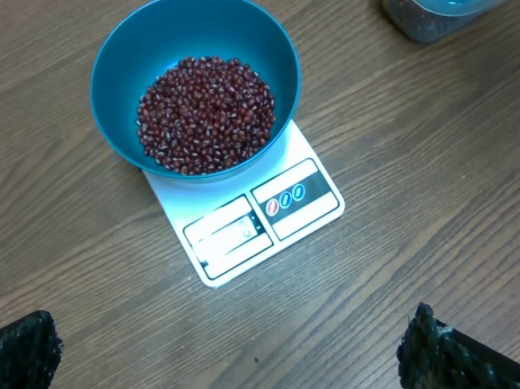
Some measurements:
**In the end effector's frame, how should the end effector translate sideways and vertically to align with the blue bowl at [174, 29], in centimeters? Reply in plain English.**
Aligning the claw with the blue bowl at [174, 29] in the end effector's frame takes 5.8 cm left and 6.9 cm up.

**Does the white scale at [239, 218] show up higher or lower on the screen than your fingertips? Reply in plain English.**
In the camera image, the white scale at [239, 218] appears higher than the fingertips.

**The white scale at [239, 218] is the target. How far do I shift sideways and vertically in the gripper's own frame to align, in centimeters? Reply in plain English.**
The sideways and vertical offset from the gripper's axis to the white scale at [239, 218] is 0.2 cm right and 9.0 cm down.

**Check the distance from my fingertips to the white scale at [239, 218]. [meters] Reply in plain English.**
The gap between the jaw tips and the white scale at [239, 218] is about 0.248 m.

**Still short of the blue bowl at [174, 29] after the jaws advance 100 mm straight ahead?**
yes

